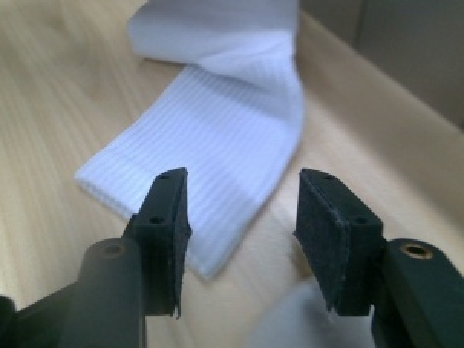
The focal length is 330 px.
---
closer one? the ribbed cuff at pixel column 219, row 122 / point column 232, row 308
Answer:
Point column 232, row 308
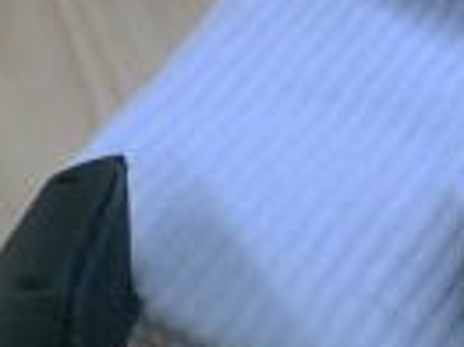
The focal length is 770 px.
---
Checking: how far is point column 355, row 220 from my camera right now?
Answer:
About 9.9 cm
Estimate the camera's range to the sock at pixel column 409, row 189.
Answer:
About 10.0 cm
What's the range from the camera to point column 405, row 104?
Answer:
About 10.9 cm
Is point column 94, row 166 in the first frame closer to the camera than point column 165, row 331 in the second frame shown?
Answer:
No
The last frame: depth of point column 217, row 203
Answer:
About 10.5 cm
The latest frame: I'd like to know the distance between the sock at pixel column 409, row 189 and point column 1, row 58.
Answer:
About 8.0 cm
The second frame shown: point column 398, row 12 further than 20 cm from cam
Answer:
No
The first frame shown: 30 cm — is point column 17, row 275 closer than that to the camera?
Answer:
Yes
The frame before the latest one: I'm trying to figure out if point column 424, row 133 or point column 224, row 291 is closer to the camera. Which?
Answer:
Point column 224, row 291
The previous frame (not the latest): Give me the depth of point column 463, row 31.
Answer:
About 10.9 cm
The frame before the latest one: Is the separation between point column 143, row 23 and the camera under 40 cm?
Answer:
Yes
